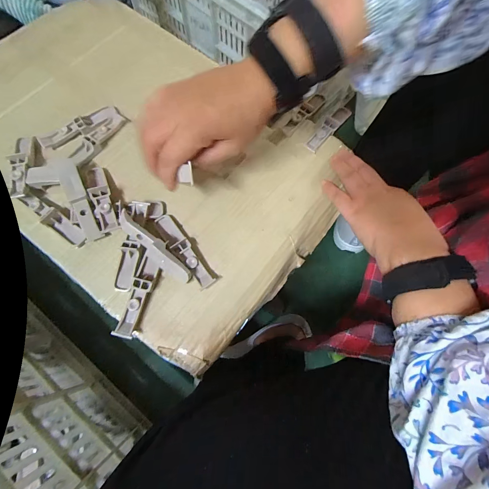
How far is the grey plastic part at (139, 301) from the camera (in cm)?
27.6
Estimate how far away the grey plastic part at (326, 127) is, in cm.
35.5
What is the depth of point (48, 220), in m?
0.291
